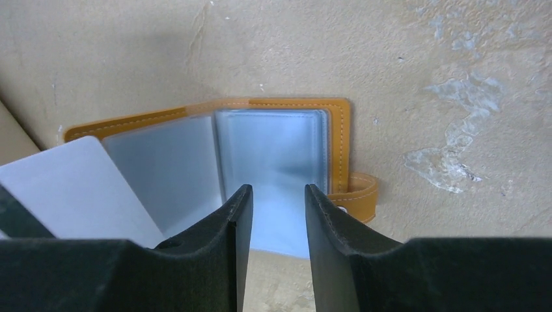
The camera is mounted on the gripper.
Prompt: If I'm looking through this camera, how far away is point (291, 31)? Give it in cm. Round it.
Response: 15 centimeters

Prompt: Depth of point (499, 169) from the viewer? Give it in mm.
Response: 136 millimeters

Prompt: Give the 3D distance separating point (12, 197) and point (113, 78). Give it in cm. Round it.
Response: 13 centimeters

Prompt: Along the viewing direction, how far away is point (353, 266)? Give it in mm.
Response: 48 millimeters

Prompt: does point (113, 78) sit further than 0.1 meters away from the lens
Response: Yes

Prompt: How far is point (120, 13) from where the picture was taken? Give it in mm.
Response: 179 millimeters

